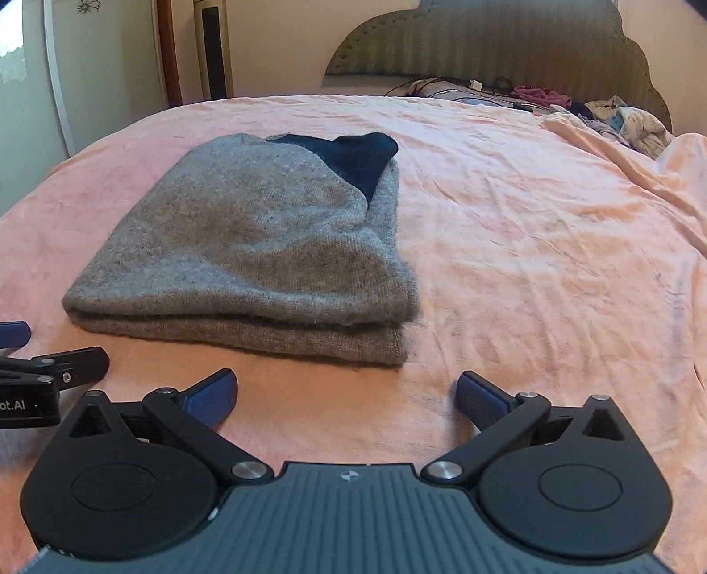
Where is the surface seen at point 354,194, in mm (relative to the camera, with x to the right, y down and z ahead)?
(1, -62, 216)

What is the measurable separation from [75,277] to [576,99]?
195.2 cm

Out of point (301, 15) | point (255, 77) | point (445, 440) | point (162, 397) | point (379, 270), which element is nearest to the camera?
point (162, 397)

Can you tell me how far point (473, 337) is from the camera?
162mm

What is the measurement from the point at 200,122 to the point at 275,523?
26.19 inches

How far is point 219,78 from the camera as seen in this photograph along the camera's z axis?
1059 mm

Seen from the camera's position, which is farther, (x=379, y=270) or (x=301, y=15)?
(x=301, y=15)

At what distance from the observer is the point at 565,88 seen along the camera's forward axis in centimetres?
118.1

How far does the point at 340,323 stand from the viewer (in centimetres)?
14.2

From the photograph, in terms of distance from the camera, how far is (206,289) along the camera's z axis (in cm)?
15.0

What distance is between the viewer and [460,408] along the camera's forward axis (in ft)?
0.424

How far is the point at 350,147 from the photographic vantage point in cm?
27.9

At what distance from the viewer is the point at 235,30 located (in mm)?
1081

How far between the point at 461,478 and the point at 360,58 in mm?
1527

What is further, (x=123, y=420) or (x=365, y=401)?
(x=365, y=401)

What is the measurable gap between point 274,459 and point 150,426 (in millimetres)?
59

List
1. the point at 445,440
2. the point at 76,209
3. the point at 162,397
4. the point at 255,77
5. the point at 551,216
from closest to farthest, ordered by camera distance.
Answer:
the point at 162,397
the point at 445,440
the point at 551,216
the point at 76,209
the point at 255,77

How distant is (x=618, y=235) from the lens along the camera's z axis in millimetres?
234

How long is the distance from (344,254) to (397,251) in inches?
2.68

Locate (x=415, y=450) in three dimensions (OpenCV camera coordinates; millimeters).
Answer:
(24, 64, 118)

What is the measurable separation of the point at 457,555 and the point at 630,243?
317 mm

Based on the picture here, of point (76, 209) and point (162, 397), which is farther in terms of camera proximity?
point (76, 209)

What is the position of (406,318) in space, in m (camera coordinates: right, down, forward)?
(0.023, 0.014, 0.143)
